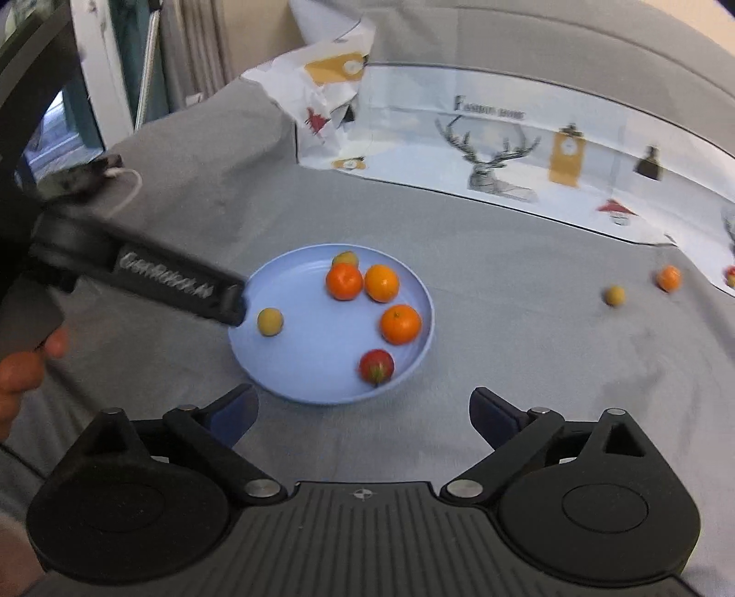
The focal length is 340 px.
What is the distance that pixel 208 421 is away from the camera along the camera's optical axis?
88 mm

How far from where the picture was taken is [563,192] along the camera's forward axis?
503 millimetres

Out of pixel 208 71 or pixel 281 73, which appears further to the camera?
pixel 208 71

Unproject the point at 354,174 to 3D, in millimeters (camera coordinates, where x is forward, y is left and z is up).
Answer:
(542, 19, 222)

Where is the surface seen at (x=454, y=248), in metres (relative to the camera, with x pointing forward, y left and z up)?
(0.417, -0.110, 0.075)

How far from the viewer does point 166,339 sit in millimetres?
321

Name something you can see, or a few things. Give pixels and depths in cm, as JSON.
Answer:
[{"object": "printed cloth", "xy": [506, 138], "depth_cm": 52.4}]

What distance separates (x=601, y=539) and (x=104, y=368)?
36.2cm

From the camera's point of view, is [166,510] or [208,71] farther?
[208,71]

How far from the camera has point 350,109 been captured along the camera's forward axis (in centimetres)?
59.3

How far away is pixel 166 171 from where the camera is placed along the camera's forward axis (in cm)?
32.0

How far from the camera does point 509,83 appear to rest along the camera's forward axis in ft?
1.509

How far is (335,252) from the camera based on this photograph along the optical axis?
0.385 metres

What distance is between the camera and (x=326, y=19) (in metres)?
0.476

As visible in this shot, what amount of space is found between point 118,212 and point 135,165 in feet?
0.227

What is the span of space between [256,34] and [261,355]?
941 millimetres

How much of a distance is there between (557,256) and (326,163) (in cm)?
40.6

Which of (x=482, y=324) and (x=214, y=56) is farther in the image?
(x=214, y=56)
